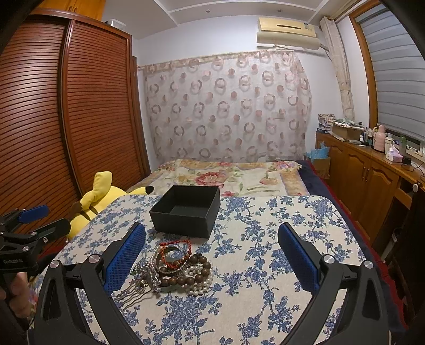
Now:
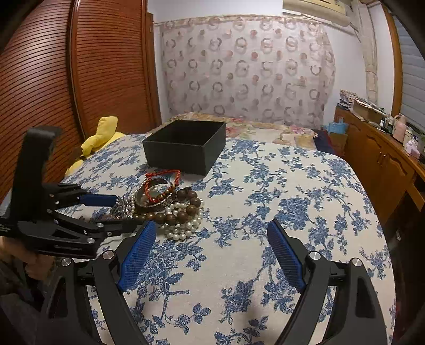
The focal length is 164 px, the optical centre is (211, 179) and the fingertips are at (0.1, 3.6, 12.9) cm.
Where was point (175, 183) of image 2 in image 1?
[189, 252]
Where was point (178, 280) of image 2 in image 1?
[204, 324]
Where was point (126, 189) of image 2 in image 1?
[141, 254]
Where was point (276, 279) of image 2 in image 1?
[276, 311]
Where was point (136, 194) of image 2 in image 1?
[155, 261]
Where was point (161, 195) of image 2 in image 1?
[178, 262]
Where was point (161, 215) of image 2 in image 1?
[182, 279]
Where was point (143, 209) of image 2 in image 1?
[165, 274]
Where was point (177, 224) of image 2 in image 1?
[195, 283]
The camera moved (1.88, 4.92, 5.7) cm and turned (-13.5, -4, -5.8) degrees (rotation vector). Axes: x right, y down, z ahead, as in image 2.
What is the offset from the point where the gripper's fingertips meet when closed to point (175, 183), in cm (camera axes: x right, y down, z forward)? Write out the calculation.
Match in image 1: (189, 252)
Lens distortion: too large to triangulate
Depth ~ 23.3 cm
Right of the camera = (x - centre x) * depth / focal length = (175 - 211) * 23.3 / 164 = -5.1 cm
Down from the camera = (y - centre y) * depth / focal length = (183 - 179) * 23.3 / 164 = 0.6 cm
Offset = (right, down, depth) - fingertips = (-5.1, 0.6, 23.3) - (0.1, 3.6, 12.9) = (-5.2, -3.0, 10.4) cm
If I closed now, would that point be between the fingertips? no
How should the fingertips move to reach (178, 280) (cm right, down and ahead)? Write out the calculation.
Match in image 1: (204, 324)
Lens distortion: too large to triangulate
Depth ~ 14.1 cm
Right of the camera ~ -3.4 cm
Down from the camera ~ 10.4 cm
Offset = (right, down, depth) - fingertips = (-3.4, 10.4, 14.1) - (0.1, 3.6, 12.9) = (-3.5, 6.8, 1.2) cm
If I closed now, would that point be between the fingertips? no
